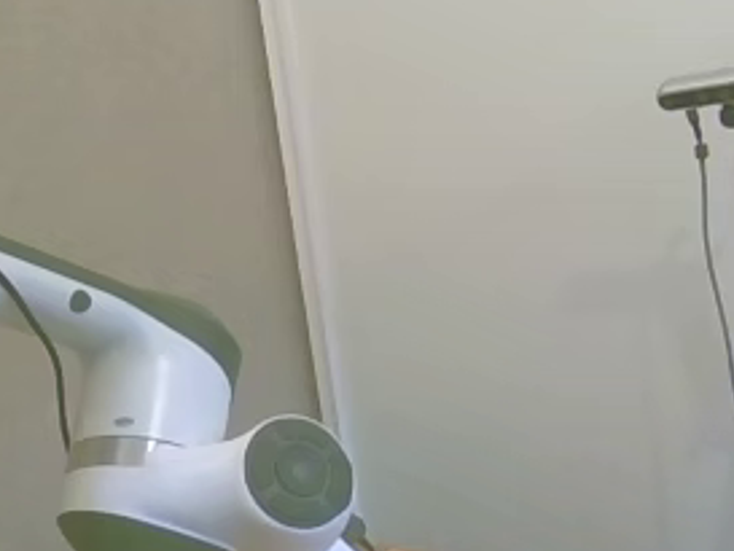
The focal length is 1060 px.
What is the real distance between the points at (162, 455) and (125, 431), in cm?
3.0
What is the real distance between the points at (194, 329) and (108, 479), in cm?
11.3
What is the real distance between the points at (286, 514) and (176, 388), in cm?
11.2
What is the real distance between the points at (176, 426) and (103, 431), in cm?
4.3
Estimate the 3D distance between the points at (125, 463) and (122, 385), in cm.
5.3
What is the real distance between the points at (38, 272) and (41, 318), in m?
0.032
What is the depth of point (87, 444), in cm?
63.8
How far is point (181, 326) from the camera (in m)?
0.668
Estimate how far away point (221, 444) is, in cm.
62.3
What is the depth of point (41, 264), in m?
0.603
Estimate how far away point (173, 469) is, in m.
0.620
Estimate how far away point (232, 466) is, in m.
0.611
